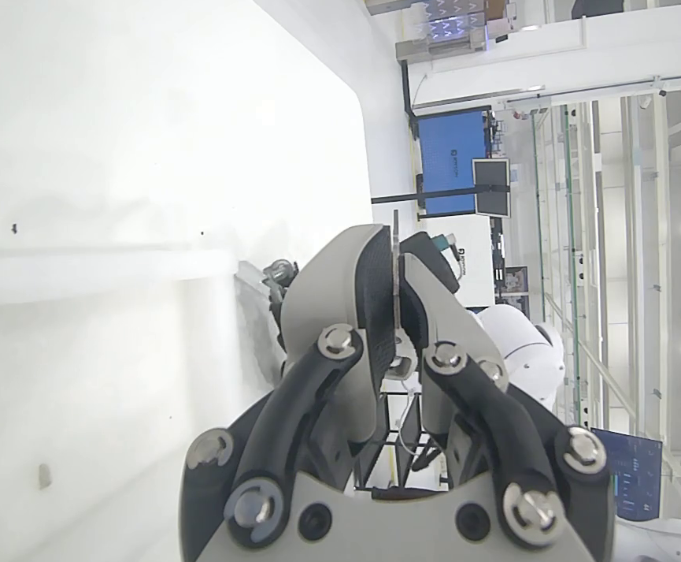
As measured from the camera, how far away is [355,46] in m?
2.90

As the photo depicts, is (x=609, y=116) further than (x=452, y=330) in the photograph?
Yes

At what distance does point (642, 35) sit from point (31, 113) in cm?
458.2

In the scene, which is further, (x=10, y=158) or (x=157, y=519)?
(x=157, y=519)

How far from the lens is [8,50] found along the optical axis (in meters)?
0.20

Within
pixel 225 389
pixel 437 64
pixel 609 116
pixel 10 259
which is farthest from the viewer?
pixel 609 116

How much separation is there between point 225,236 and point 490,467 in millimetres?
329

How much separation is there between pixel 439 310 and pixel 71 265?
0.22 m

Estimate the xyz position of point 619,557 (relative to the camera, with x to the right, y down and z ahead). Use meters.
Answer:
(0.400, 0.407, 0.494)

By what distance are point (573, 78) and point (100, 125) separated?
169.86 inches

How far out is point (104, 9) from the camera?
24.5 cm

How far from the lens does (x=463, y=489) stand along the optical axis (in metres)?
0.07

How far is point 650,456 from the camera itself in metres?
2.97

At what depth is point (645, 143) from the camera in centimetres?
398.0

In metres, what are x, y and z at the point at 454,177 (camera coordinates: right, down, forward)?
(1.353, -1.224, 4.283)

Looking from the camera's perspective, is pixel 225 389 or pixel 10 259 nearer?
pixel 10 259

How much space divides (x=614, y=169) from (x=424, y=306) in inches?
243.21

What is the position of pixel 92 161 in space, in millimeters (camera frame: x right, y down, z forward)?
(-152, -73, 242)

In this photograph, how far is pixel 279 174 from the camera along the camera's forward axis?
450 millimetres

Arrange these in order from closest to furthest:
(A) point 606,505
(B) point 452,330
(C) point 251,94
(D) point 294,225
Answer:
(A) point 606,505 < (B) point 452,330 < (C) point 251,94 < (D) point 294,225

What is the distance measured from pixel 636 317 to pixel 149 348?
5581 millimetres

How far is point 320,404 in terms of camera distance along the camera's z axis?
0.09 metres

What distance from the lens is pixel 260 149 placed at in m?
0.41
